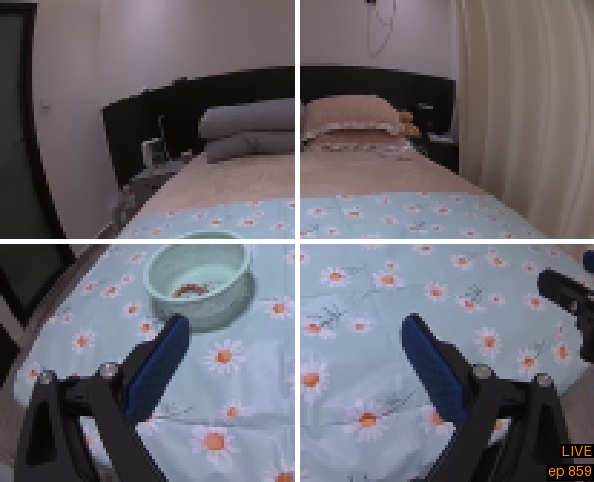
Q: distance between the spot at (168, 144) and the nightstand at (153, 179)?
The distance is about 0.42 m.
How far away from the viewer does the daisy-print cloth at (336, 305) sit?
Roughly 0.44 m from the viewpoint.
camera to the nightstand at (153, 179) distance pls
The nightstand at (153, 179) sits about 1.60 m away.
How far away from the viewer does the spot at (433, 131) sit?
The camera is 1.82 m from the spot at (433, 131).
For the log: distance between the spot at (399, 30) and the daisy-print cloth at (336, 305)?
Around 2.26 m, point to point.
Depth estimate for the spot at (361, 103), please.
Roughly 1.49 m.
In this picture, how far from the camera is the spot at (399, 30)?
Looks like 1.48 m.
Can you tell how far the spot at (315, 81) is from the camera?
I'd estimate 1.67 m.
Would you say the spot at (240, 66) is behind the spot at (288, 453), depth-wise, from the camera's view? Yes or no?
yes
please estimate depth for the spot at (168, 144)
Somewhere near 1.83 m.
